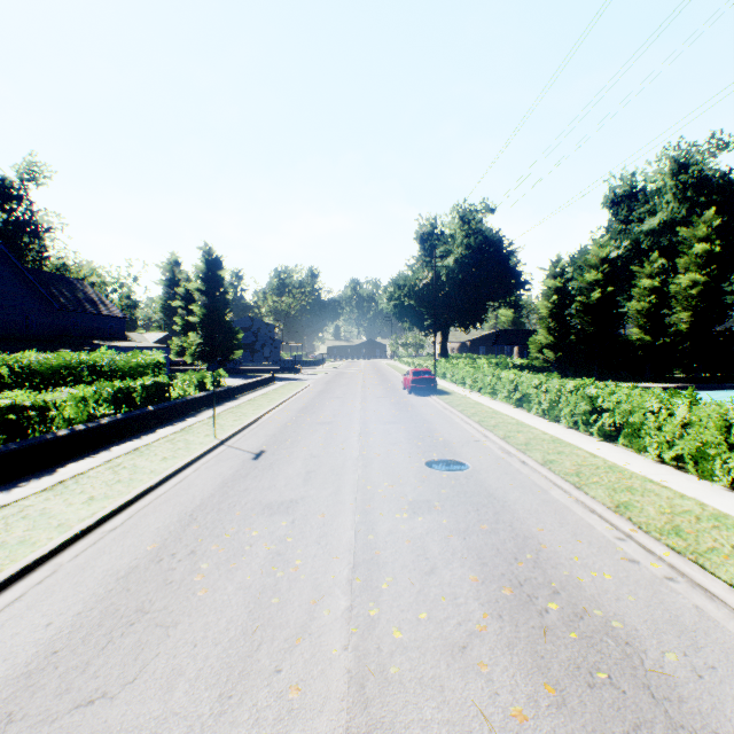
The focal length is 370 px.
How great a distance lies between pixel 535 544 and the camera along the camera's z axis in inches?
221

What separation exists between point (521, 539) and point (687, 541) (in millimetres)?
2365

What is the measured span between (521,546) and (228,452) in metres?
8.25

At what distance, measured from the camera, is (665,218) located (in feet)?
135

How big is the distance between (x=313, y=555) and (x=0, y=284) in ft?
122

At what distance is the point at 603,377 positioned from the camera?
124 ft

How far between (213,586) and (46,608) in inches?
72.0

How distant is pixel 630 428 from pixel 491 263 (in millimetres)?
46382

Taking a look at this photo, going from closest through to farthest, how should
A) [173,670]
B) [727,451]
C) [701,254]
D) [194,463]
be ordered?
[173,670]
[727,451]
[194,463]
[701,254]

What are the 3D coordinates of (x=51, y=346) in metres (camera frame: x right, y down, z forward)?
(-24.97, -1.59, 29.00)

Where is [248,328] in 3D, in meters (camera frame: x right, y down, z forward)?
(-24.70, -8.00, 76.38)

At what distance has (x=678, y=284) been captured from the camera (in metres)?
38.0

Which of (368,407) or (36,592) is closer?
(36,592)

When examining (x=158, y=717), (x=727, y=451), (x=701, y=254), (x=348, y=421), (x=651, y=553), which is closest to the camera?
(x=158, y=717)

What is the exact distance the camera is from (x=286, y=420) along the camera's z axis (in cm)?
1564

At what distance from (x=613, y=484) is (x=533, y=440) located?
3727mm

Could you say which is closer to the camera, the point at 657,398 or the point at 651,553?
the point at 651,553

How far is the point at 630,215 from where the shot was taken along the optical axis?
156ft

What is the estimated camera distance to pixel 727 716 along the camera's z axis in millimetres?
2973

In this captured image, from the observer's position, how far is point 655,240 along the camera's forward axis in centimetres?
4378

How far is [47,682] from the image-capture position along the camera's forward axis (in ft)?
10.8

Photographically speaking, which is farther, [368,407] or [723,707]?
[368,407]

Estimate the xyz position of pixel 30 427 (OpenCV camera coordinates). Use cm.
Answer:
(-886, 158, 966)
